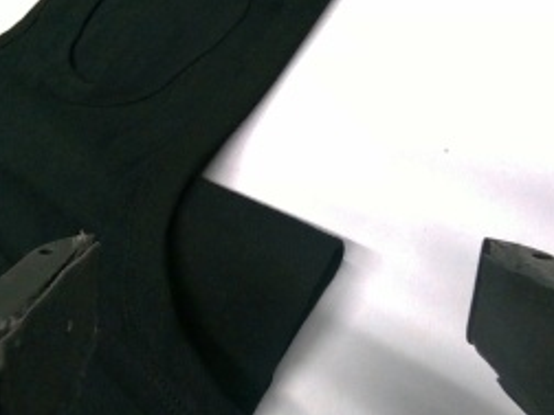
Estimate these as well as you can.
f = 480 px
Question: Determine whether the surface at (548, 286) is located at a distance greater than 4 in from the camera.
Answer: No

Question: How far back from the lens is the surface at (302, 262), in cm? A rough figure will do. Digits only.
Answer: 16

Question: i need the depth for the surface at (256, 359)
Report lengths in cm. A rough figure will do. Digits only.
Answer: 15

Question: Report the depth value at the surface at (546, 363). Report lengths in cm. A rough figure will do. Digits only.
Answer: 8

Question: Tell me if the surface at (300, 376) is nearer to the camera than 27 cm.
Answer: Yes

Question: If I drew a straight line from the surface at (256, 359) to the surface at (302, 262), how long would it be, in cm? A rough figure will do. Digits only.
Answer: 3

